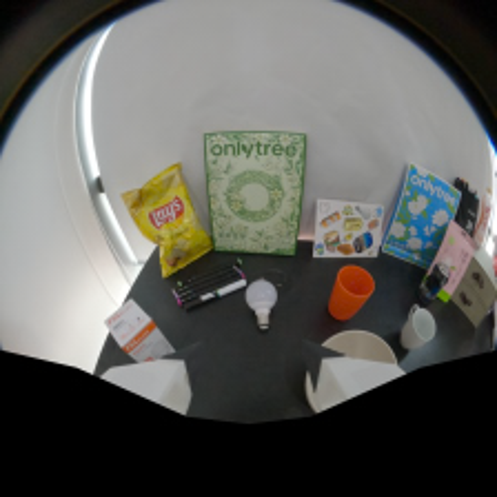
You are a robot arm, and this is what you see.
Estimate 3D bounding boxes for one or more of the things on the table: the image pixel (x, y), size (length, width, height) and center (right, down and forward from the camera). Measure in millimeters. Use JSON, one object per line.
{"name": "white orange box", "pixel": [134, 331], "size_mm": [62, 60, 128], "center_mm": [-155, 147, 242]}
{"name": "white light bulb", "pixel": [260, 296], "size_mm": [62, 52, 65], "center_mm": [21, 103, 336]}
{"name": "orange plastic cup", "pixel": [353, 287], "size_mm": [79, 77, 93], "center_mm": [191, 90, 323]}

